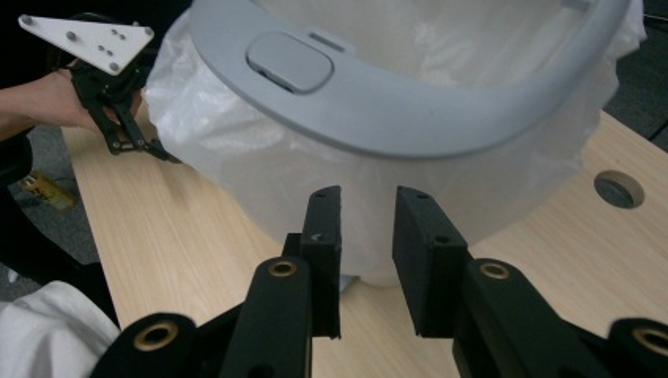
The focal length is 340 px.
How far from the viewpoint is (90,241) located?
1.08 m

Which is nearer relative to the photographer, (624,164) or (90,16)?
(90,16)

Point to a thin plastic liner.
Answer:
(331,181)

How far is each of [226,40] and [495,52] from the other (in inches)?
7.14

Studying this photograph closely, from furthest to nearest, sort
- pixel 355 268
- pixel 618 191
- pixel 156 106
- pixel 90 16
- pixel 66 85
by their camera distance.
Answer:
pixel 618 191
pixel 66 85
pixel 90 16
pixel 355 268
pixel 156 106

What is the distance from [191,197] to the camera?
39.9 centimetres

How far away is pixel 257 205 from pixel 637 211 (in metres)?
0.41

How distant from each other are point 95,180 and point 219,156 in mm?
366

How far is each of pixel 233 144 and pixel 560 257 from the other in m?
0.34

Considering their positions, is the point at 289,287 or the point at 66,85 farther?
the point at 66,85

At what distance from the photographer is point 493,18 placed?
8.81 inches

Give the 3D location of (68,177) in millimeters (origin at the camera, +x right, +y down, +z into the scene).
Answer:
(-930, -40, 1194)

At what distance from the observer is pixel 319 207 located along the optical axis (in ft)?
0.29

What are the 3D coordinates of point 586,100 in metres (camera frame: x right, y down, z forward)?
(0.112, -0.039, 0.150)

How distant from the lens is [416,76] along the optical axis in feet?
0.87

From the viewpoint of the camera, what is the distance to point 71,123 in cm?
35.6

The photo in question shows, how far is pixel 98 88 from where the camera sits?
333 mm

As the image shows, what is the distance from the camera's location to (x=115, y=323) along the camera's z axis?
417mm
